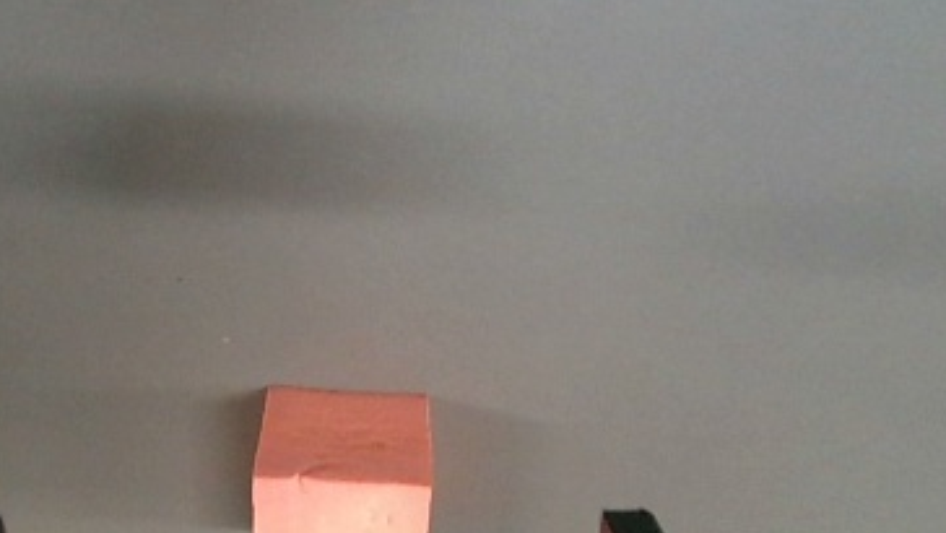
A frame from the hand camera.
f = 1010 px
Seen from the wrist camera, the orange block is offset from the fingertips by 0.1 inches to the right.
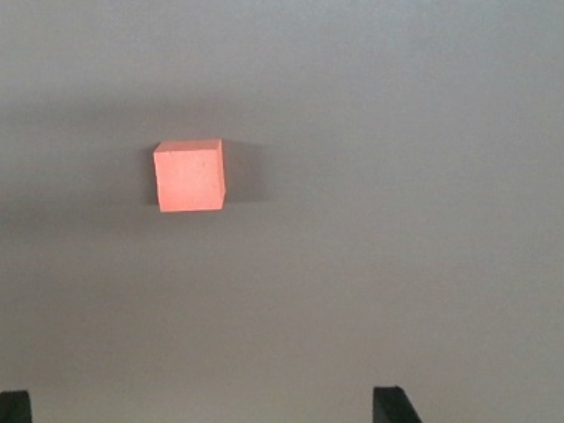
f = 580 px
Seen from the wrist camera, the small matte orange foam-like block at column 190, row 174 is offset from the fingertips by 1.3 inches to the left.
